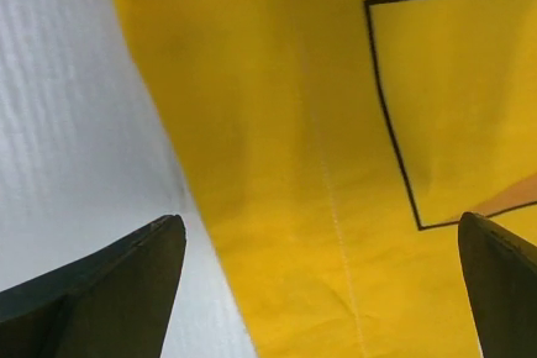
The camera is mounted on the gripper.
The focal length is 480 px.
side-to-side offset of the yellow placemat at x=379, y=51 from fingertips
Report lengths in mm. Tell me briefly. Probably 17mm to the right.
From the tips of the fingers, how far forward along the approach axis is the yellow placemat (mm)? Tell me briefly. 30mm ahead.
